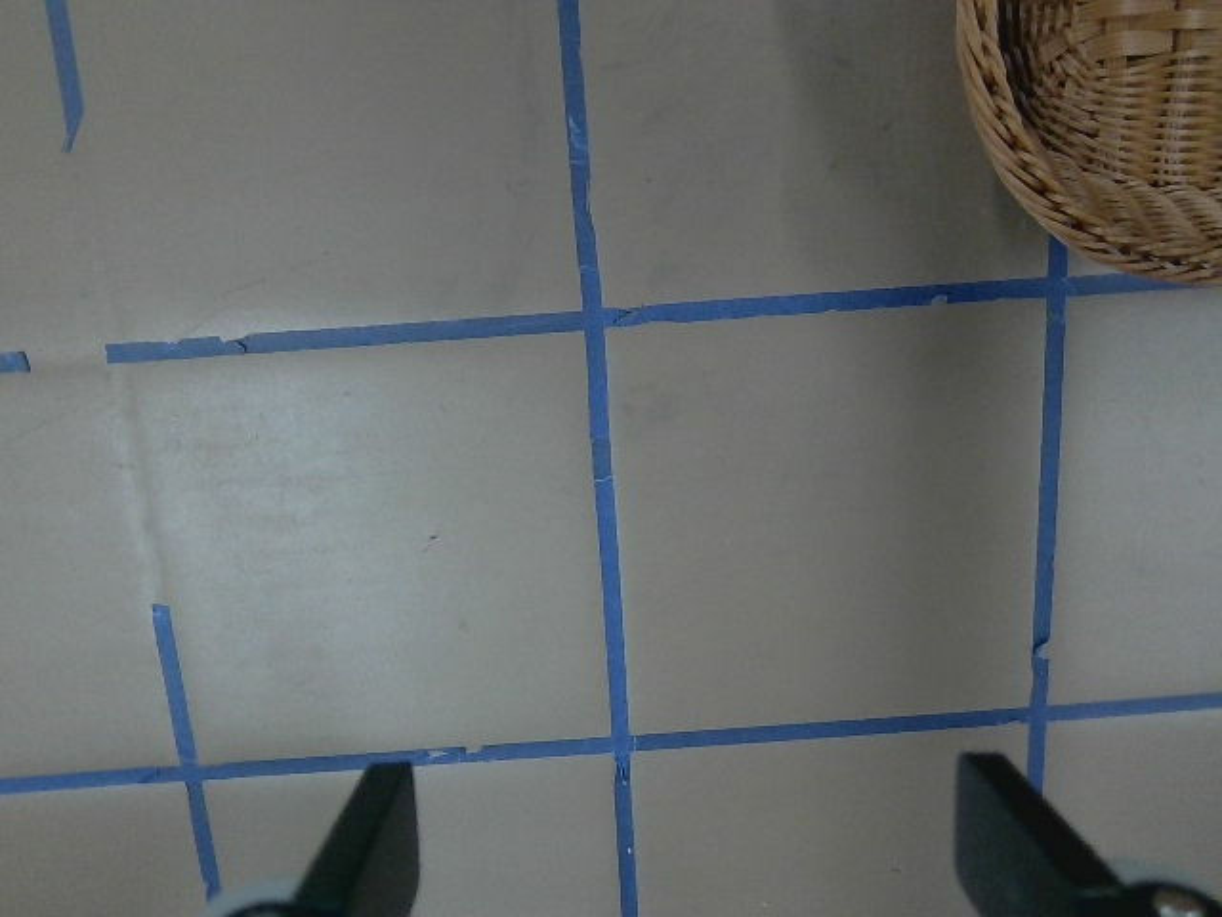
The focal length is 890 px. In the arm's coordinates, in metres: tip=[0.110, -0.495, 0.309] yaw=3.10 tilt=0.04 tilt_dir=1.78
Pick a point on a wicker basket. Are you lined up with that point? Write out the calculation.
Wicker basket: pixel (1093, 94)
Going straight down, the gripper lands at: (633, 480)
Error right in the image ≈ 0.222 m
Error up in the image ≈ 0.183 m
Image right, in the arm's axes = (cos(yaw), sin(yaw)) = (cos(3.10), sin(3.10)) = (-0.999, 0.042)
Image up, in the arm's axes = (-sin(yaw), cos(yaw)) = (-0.042, -0.999)
Move = error right × image right + error up × image up = 0.222 × (-0.999, 0.042) + 0.183 × (-0.042, -0.999) = (-0.229, -0.173) m
Goal = tip + move = (0.110, -0.495) + (-0.229, -0.173) = (-0.119, -0.668) m
Distance to move = √((-0.229)² + (-0.173)²) = 0.287 m
Lined up (within 0.02 m)? 0.287 ≥ 0.02, so no
